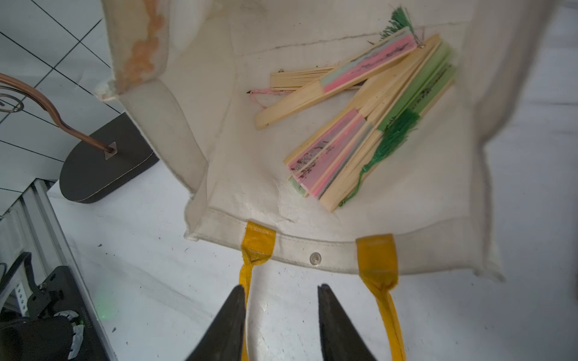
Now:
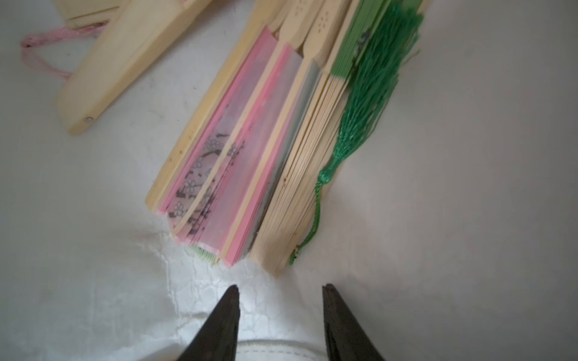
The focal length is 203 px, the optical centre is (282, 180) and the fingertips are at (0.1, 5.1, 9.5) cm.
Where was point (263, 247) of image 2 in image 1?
[326, 194]
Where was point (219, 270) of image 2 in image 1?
[302, 203]
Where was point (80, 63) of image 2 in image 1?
[272, 104]
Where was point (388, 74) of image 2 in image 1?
[400, 134]
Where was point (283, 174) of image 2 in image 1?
[347, 163]
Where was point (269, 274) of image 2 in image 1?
[326, 211]
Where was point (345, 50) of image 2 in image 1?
[384, 121]
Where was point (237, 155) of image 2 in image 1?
[329, 150]
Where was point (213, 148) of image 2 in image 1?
[320, 146]
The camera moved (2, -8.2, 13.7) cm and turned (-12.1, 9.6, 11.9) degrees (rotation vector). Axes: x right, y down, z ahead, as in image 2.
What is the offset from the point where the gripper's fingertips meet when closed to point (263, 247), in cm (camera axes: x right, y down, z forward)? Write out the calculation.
Match in image 1: (326, 194)
Lens distortion: small
Without the rotation = (326, 194) rotated by (12.1, -9.6, -11.9) degrees = (289, 145)
Parallax in y = 145 - 247 = -102 px
Pixels from centre = 145 - 180 = -35 px
Depth = (focal length * move down - pixels from centre * move ahead) / parallax = (203 * (-8.2) - (-35) * 13.7) / (-102) = (-1664.6 - (-479.5)) / (-102) = -1185.1 / (-102) = 11.6 cm
Right of the camera ≈ -1.1 cm
Down from the camera ≈ 3.6 cm
From the fingertips = (right, down, depth) - fingertips = (-1.1, 3.6, 11.6) - (0.1, 5.1, 9.5) = (-1.2, -1.5, 2.1) cm
Between the fingers? no
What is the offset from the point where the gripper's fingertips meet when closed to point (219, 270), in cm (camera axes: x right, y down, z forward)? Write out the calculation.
Match in image 1: (302, 203)
Lens distortion: small
Without the rotation = (302, 203) rotated by (12.1, -9.6, -11.9) degrees = (268, 159)
Parallax in y = 159 - 270 = -111 px
Pixels from centre = 159 - 180 = -21 px
Depth = (focal length * move down - pixels from centre * move ahead) / parallax = (203 * (-8.2) - (-21) * 13.7) / (-111) = (-1664.6 - (-287.7)) / (-111) = -1376.9 / (-111) = 12.4 cm
Right of the camera ≈ -3.8 cm
Down from the camera ≈ 5.1 cm
From the fingertips = (right, down, depth) - fingertips = (-3.8, 5.1, 12.4) - (0.1, 5.1, 9.5) = (-3.9, 0.0, 2.9) cm
Between the fingers? no
